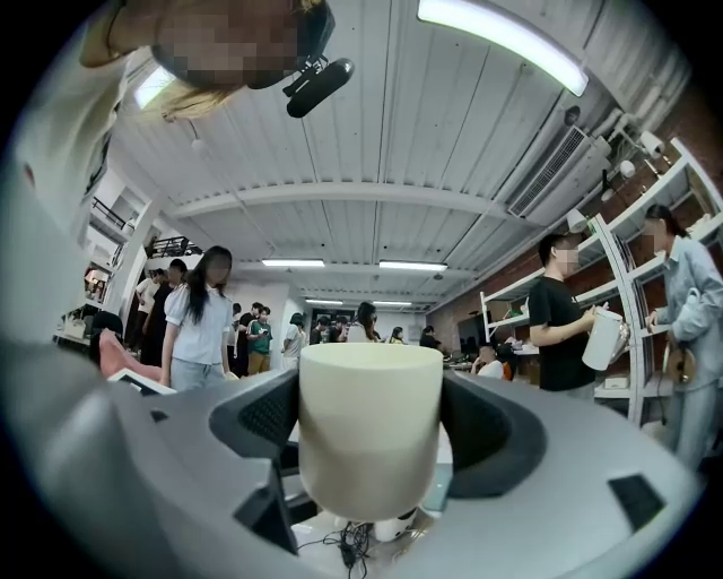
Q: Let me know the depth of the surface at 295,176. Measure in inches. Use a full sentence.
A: The depth of the surface at 295,176 is 74.0 inches.
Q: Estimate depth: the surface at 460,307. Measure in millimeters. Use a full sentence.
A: The z-distance from the camera to the surface at 460,307 is 4719 millimeters.
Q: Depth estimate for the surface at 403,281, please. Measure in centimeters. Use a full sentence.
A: The surface at 403,281 has a depth from the camera of 495.8 centimeters.
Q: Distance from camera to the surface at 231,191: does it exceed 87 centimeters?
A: yes
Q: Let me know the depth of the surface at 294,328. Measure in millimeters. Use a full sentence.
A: Relative to the camera, the surface at 294,328 sits at a depth of 3237 millimeters.
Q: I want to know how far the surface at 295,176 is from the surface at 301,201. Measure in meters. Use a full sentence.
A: Between the surface at 295,176 and the surface at 301,201, the distance is 0.424 meters.
